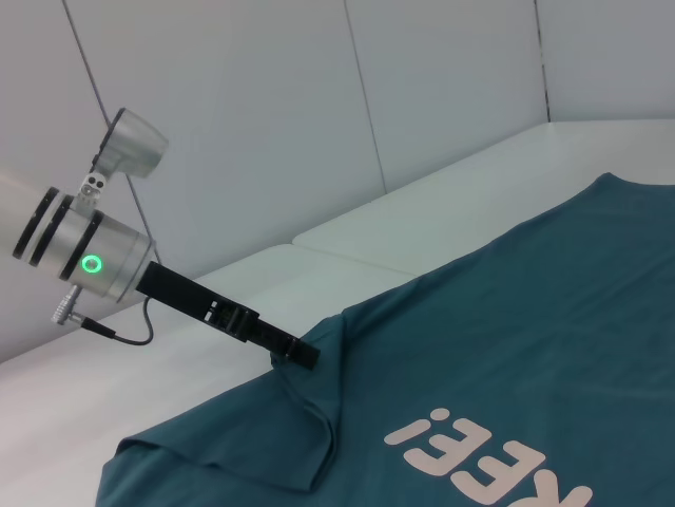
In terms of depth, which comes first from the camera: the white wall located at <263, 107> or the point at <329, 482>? point at <329, 482>
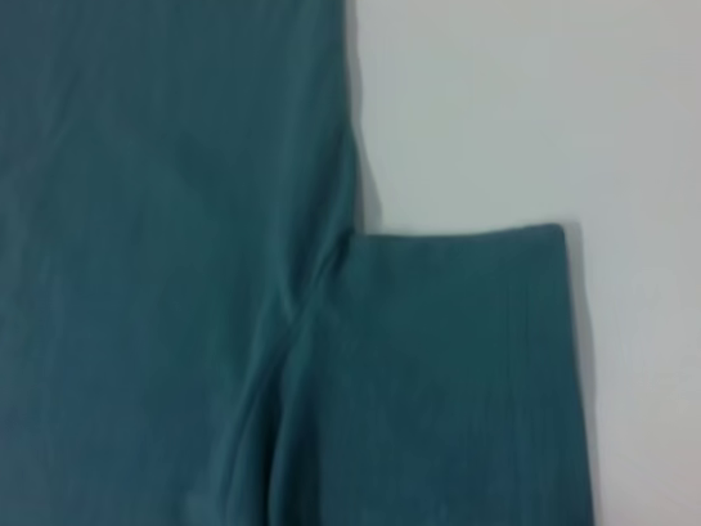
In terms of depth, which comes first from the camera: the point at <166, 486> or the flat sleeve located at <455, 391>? flat sleeve located at <455, 391>
